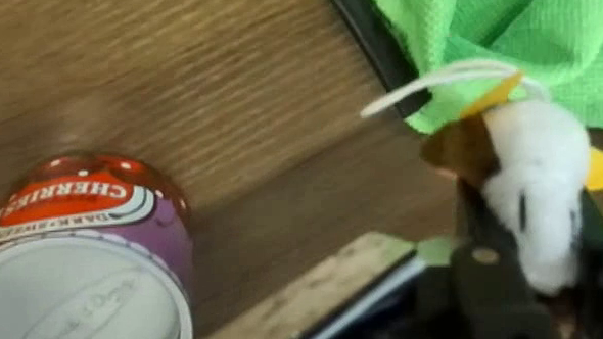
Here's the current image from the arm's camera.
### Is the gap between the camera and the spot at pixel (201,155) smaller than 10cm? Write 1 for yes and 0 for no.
0

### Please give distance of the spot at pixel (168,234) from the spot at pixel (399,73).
9.3cm

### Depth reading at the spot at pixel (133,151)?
27.1cm

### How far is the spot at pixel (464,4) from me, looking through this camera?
25.3cm

